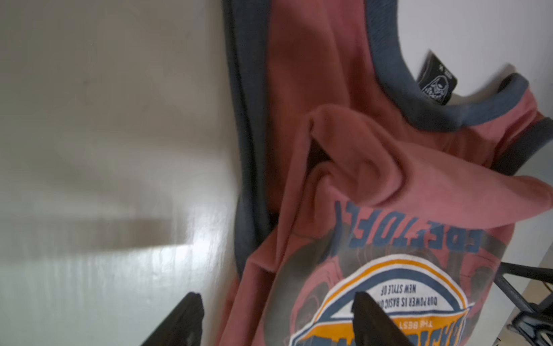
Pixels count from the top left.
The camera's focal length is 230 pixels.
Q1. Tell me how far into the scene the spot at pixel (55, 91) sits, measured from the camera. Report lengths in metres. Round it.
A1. About 0.08 metres.

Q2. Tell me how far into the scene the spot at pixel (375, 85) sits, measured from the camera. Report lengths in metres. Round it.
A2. About 0.13 metres.

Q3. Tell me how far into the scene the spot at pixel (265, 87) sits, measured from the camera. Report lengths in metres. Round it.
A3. About 0.10 metres.

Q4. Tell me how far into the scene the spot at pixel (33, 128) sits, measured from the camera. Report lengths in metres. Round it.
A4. About 0.08 metres.

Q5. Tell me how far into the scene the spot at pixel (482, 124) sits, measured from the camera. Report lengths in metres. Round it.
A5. About 0.18 metres.

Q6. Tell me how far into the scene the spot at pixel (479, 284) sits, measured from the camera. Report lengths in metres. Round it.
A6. About 0.19 metres.

